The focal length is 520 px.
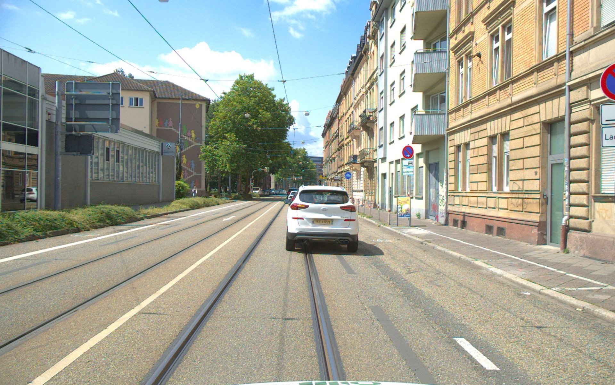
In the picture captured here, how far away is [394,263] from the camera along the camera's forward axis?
11.3 meters

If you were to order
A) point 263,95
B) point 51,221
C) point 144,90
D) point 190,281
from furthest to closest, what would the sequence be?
point 263,95 → point 144,90 → point 51,221 → point 190,281

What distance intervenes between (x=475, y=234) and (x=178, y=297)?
534 inches

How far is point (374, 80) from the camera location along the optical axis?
45181mm

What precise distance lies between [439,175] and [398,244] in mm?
10366

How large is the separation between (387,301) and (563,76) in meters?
9.55

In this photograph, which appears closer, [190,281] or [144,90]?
[190,281]

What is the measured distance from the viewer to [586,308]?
7262 mm

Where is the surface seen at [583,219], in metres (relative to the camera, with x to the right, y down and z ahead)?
(6.58, 0.69, 12.56)

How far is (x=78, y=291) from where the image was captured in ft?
24.8

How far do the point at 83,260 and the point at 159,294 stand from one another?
4.20m

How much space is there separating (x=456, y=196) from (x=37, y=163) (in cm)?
2056

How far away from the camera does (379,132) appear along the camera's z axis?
42.0 meters

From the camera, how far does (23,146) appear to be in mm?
24715

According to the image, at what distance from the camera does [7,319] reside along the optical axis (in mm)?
5846

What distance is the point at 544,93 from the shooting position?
14.5m

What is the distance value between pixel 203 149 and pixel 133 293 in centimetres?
7141

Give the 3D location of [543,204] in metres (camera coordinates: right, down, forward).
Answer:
(6.63, 0.40, 14.84)

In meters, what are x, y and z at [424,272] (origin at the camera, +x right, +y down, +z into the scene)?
(2.17, 1.53, 10.00)

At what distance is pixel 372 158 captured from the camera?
47420 millimetres

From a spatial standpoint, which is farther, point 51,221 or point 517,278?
point 51,221

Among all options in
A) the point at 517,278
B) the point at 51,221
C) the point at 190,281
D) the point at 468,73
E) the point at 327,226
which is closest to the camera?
the point at 190,281

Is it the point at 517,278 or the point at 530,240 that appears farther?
the point at 530,240
